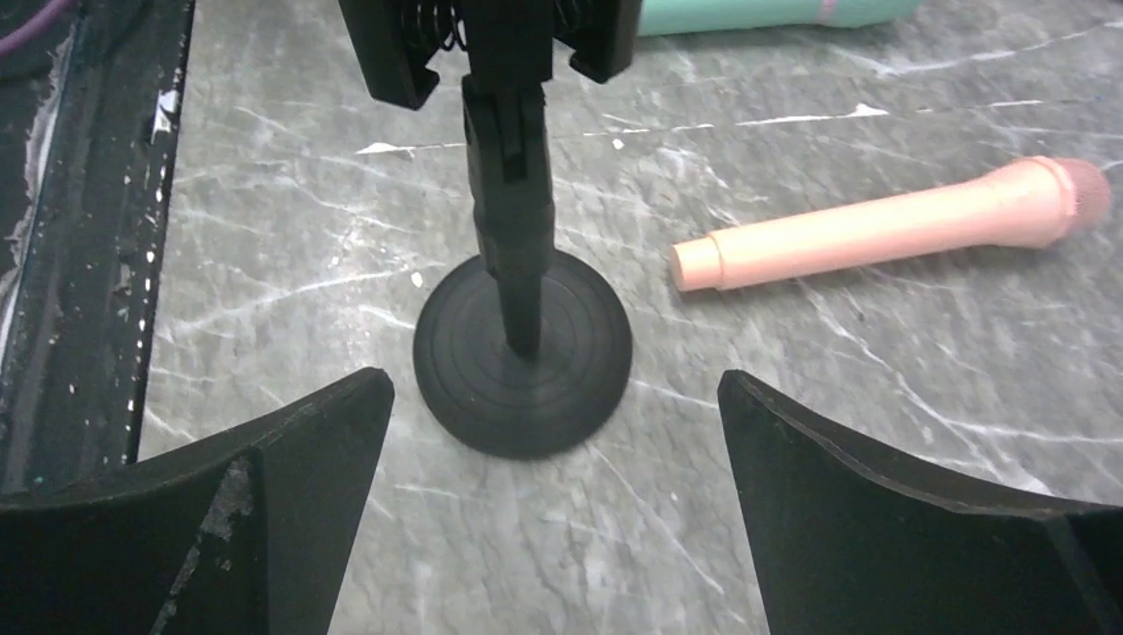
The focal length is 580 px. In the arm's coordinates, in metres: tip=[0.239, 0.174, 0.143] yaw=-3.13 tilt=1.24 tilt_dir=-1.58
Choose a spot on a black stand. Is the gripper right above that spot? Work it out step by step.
Black stand: pixel (525, 331)
Where the gripper would land: (545, 453)
Error right in the picture: about -0.009 m
Error up in the picture: about 0.046 m
Picture right, in the arm's axes = (cos(yaw), sin(yaw)) = (cos(-3.13), sin(-3.13)) = (-1.000, -0.012)
Picture up, in the arm's axes = (-sin(yaw), cos(yaw)) = (0.012, -1.000)
Move = error right * picture right + error up * picture up = -0.009 * (-1.000, -0.012) + 0.046 * (0.012, -1.000) = (0.010, -0.046) m
New position = tip + move = (0.239, 0.174) + (0.010, -0.046) = (0.249, 0.128) m
Length of the move = sqrt(0.010^2 + (-0.046)^2) = 0.047 m
Lined up (within 0.02 m)? 0.047 >= 0.02, so no
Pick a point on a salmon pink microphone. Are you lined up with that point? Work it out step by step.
Salmon pink microphone: pixel (1016, 208)
Where the gripper would land: (545, 453)
Error right in the picture: about 0.244 m
Error up in the picture: about 0.123 m
Picture right, in the arm's axes = (cos(yaw), sin(yaw)) = (cos(-3.13), sin(-3.13)) = (-1.000, -0.012)
Picture up, in the arm's axes = (-sin(yaw), cos(yaw)) = (0.012, -1.000)
Move = error right * picture right + error up * picture up = 0.244 * (-1.000, -0.012) + 0.123 * (0.012, -1.000) = (-0.243, -0.126) m
New position = tip + move = (0.239, 0.174) + (-0.243, -0.126) = (-0.004, 0.048) m
Length of the move = sqrt((-0.243)^2 + (-0.126)^2) = 0.274 m
Lined up (within 0.02 m)? 0.274 >= 0.02, so no
